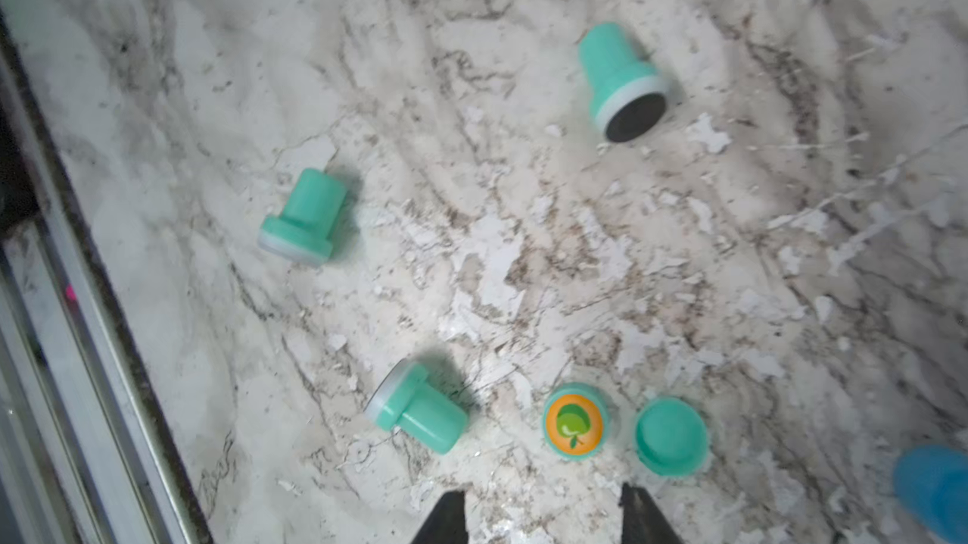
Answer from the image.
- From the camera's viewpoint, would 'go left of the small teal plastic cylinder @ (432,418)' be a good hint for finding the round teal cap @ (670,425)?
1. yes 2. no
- 2
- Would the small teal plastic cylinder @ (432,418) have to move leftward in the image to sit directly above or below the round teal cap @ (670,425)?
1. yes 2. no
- 2
